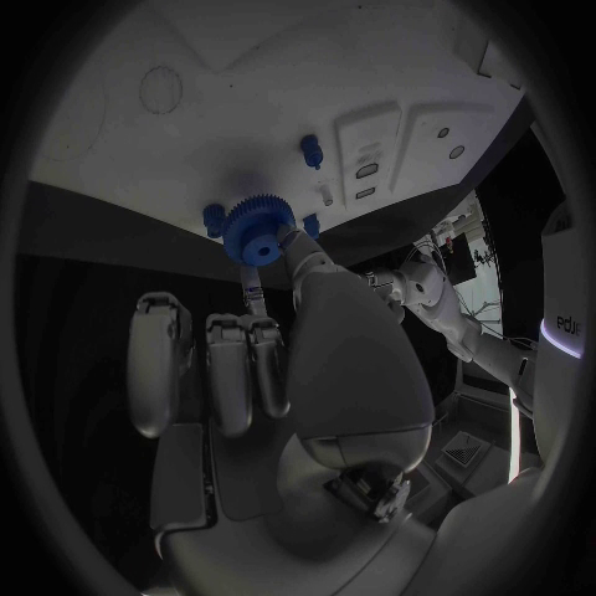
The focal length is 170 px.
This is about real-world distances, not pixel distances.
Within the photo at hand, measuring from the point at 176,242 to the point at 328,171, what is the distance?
176 mm

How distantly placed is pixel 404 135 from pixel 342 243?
25.5cm

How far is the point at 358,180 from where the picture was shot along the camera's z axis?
0.15 m

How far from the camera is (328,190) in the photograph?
0.525ft

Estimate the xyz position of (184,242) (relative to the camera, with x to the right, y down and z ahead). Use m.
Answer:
(-0.128, -0.051, 0.168)

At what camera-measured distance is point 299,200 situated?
0.17m

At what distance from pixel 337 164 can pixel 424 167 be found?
113mm

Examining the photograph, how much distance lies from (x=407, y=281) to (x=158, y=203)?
42.2cm

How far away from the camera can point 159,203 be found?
102mm

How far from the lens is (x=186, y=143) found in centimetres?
7.4

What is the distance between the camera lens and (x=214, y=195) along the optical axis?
12.4 cm

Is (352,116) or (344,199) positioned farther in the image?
(344,199)

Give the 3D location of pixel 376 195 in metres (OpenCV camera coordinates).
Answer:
(0.106, -0.103, 0.183)

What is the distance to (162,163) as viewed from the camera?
0.08m

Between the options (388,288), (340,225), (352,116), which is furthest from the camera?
(388,288)

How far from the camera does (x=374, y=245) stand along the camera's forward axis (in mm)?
438

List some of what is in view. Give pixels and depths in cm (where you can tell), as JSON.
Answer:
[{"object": "toothed gear", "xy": [258, 229]}, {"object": "board", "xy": [248, 101]}, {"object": "small blue peg", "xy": [311, 149], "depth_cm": 10.0}]

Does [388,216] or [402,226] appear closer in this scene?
[388,216]
